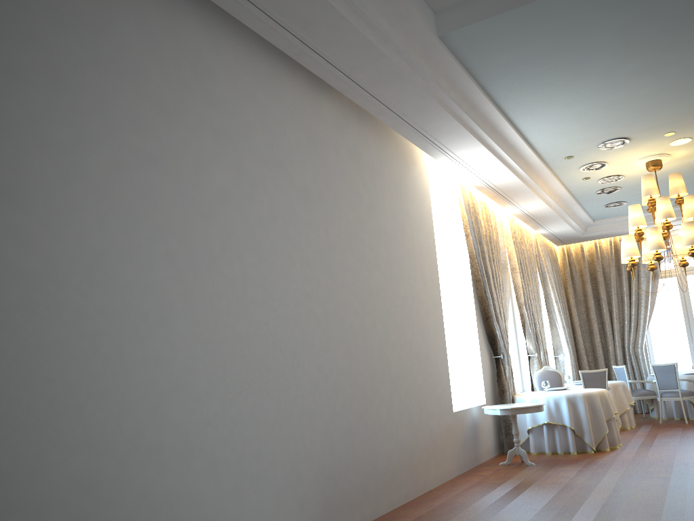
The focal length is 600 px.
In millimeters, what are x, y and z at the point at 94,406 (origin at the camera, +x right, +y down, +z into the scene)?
(-1361, 787, 3241)

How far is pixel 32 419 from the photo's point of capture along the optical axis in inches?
116

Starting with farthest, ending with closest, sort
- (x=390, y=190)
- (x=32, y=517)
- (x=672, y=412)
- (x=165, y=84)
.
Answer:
(x=672, y=412) → (x=390, y=190) → (x=165, y=84) → (x=32, y=517)

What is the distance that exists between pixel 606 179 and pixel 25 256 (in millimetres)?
9646

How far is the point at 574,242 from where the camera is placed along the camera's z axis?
14.5 metres

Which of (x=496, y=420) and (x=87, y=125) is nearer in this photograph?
(x=87, y=125)

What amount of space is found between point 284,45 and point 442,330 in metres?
4.29

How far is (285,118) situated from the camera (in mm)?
5368

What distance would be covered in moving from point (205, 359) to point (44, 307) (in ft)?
3.92

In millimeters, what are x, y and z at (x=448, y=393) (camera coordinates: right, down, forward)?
(1304, 1702, 7683)

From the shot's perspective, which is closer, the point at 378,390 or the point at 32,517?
the point at 32,517

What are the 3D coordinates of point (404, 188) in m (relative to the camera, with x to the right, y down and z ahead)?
(0.72, -0.89, 7.51)

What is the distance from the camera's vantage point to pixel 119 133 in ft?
12.1

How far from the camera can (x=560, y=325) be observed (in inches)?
520

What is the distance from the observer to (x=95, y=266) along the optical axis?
11.1ft

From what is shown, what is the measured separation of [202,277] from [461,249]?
5.94 m

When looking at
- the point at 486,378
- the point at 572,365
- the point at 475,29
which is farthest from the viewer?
the point at 572,365

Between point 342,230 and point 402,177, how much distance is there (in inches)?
74.1

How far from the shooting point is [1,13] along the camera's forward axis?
3.14 m

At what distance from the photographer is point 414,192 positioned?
306 inches

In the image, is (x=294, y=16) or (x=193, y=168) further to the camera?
(x=294, y=16)

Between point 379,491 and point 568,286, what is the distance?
10293mm

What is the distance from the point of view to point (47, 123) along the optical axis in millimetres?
3267
